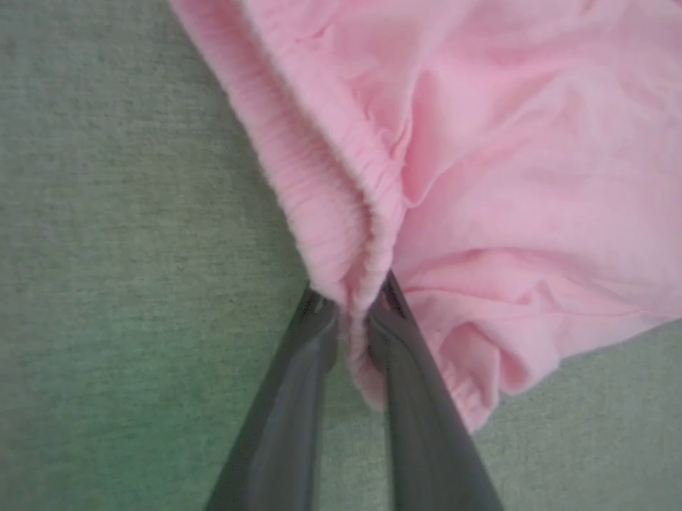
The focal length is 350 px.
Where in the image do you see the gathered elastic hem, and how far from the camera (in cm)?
(321, 191), 9.6 cm

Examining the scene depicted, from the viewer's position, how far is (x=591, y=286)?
0.129 metres

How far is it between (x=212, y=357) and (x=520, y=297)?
9.7 cm

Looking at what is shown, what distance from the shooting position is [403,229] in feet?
0.349

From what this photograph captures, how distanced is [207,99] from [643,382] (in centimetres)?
21.1

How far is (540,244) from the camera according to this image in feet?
0.376

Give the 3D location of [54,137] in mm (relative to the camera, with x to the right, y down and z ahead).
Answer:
(-72, -30, 84)

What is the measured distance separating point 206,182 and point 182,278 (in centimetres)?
2.7

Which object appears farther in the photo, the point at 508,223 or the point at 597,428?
the point at 597,428

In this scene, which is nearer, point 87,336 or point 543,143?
point 87,336

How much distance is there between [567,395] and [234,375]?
12.9 centimetres

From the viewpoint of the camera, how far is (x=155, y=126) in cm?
9.1

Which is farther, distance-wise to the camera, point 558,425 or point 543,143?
point 558,425

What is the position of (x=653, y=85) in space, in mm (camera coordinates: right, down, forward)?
(126, -68, 133)

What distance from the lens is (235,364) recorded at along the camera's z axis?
0.098 m

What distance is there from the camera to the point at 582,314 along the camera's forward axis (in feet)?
0.422

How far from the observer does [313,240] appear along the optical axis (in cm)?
9.4

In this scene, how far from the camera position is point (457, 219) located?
10.7 centimetres
